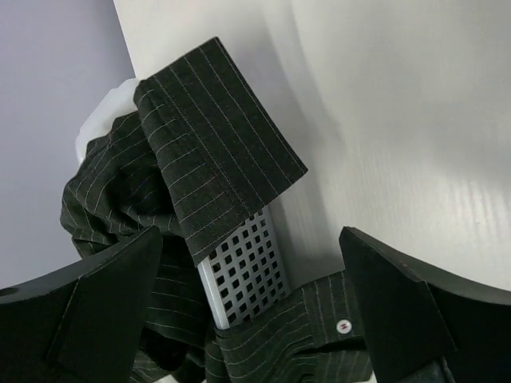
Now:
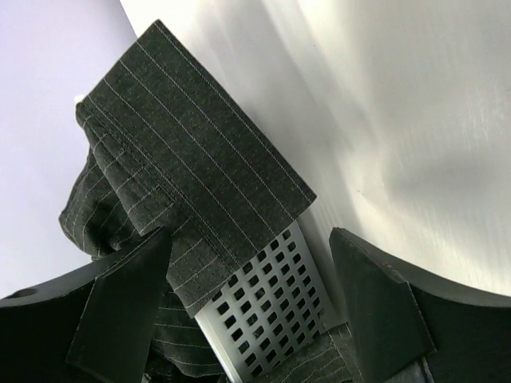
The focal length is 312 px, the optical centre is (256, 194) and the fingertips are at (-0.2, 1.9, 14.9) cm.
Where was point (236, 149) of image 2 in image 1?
[256, 131]
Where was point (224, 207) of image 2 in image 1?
[242, 171]
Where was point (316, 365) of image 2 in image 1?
[288, 317]
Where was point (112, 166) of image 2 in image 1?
[160, 129]
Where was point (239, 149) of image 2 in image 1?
[257, 132]
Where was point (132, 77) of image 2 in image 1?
[190, 69]
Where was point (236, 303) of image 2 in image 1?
[225, 266]
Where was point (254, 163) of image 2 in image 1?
[266, 142]
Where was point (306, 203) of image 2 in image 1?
[300, 174]
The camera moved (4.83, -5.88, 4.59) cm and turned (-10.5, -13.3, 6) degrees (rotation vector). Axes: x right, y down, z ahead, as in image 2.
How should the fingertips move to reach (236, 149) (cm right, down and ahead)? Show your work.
Match in image 1: (256, 131)
Lens distortion: small
With the camera's turn undone = (256, 131) rotated by (10.5, 13.3, -6) degrees = (322, 62)
Disparity in y = 62 − 149 = -87 px
Pixels from centre = 62 − 194 = -132 px
Depth = (focal length × move down − pixels from centre × move ahead) / disparity = (312 × (-5.88) − (-132) × 4.59) / (-87) = (-1834.56 − (-605.88)) / (-87) = -1228.68 / (-87) = 14.1 cm
Right of the camera = (x − centre x) × depth / focal length = (236 − 256) × 14.1 / 312 = -0.9 cm
Down from the camera = (y − centre y) × depth / focal length = (149 − 194) × 14.1 / 312 = -2.0 cm
Offset = (right, down, depth) − fingertips = (-0.9, -2.0, 14.1) − (-0.2, 1.9, 14.9) = (-0.7, -3.9, -0.8) cm
Would the fingertips close on that exact spot? no
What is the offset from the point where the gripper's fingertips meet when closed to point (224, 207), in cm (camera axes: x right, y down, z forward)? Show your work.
Match in image 1: (242, 171)
Lens distortion: small
With the camera's turn undone = (242, 171) rotated by (10.5, 13.3, -6) degrees = (310, 109)
Disparity in y = 109 − 207 = -98 px
Pixels from centre = 109 − 194 = -85 px
Depth = (focal length × move down − pixels from centre × move ahead) / disparity = (312 × (-5.88) − (-85) × 4.59) / (-98) = (-1834.56 − (-390.15)) / (-98) = -1444.41 / (-98) = 14.7 cm
Right of the camera = (x − centre x) × depth / focal length = (224 − 256) × 14.7 / 312 = -1.5 cm
Down from the camera = (y − centre y) × depth / focal length = (207 − 194) × 14.7 / 312 = 0.6 cm
Offset = (right, down, depth) − fingertips = (-1.5, 0.6, 14.7) − (-0.2, 1.9, 14.9) = (-1.3, -1.3, -0.2) cm
Would the fingertips close on that exact spot? maybe
